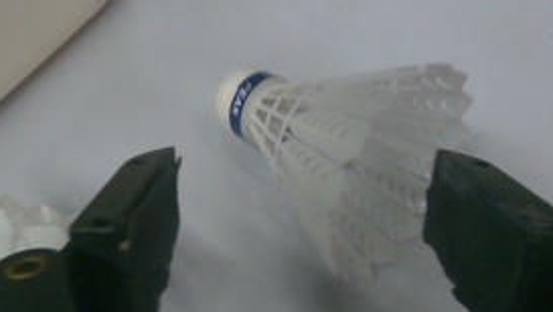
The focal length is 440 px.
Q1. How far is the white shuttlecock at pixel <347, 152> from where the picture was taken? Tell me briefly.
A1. 10.2 cm from the camera.

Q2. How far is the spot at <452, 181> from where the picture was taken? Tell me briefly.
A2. 8.9 cm from the camera.

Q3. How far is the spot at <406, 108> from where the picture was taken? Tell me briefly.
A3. 11.0 cm from the camera.

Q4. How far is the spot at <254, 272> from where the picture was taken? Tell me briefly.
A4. 14.5 cm from the camera.

